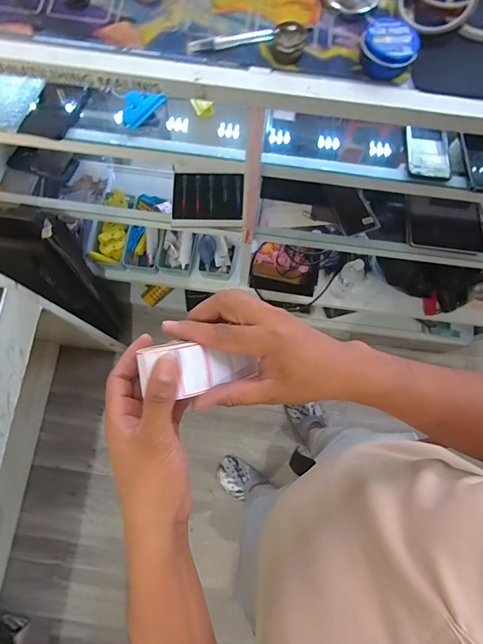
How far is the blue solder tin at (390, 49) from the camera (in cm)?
42.4
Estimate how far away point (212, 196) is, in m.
0.87
